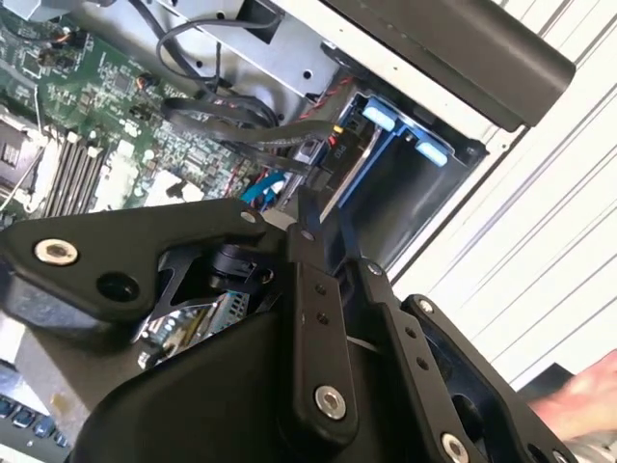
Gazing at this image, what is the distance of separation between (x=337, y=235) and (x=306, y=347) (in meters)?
0.071

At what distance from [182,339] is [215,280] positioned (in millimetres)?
360

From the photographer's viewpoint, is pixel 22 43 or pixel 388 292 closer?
pixel 388 292

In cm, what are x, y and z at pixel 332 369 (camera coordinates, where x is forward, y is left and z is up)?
(7.2, -0.5, -2.7)

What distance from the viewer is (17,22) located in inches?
12.57

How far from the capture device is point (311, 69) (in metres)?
0.236

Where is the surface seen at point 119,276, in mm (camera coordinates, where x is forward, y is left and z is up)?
(73, 36, -9)

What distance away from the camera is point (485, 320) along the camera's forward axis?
0.405m

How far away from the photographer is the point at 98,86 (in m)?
0.334

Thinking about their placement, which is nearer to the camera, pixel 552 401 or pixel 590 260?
pixel 590 260

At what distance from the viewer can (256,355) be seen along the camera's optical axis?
0.251ft

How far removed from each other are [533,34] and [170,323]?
1.340ft

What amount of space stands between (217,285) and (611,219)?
384mm

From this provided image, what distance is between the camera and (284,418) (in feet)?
0.208

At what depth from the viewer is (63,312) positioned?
0.065 metres

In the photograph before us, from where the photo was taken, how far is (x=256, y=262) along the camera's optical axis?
0.361 feet

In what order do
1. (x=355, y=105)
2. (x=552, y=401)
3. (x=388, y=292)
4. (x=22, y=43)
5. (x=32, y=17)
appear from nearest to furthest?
1. (x=388, y=292)
2. (x=355, y=105)
3. (x=32, y=17)
4. (x=22, y=43)
5. (x=552, y=401)

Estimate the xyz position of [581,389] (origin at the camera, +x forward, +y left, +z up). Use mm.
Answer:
(555, -404, -235)

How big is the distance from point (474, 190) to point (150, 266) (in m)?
0.160

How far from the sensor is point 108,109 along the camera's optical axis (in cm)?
34.1

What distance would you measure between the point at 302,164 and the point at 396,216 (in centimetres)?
8.0

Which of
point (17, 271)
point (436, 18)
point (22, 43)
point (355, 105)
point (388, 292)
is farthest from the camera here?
point (22, 43)

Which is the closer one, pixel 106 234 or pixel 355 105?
pixel 106 234
